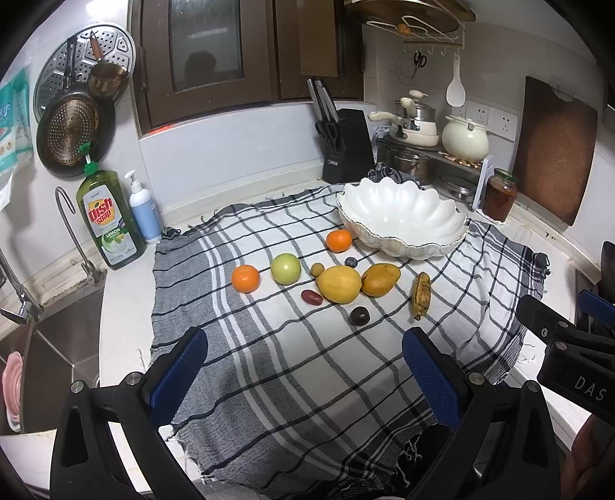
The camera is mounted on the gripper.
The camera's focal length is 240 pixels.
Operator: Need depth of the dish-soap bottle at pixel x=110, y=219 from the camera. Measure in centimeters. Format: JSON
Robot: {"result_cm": 37}
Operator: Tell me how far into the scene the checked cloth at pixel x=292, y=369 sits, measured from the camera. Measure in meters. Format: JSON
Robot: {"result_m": 0.27}
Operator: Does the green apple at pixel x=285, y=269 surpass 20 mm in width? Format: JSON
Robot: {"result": true}
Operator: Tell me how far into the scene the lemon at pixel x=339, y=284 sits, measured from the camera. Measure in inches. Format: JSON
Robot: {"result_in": 13}
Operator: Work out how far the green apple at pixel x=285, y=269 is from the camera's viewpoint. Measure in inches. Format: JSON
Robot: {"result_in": 14}
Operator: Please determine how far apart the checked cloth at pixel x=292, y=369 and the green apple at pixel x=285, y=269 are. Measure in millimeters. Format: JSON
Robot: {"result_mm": 151}
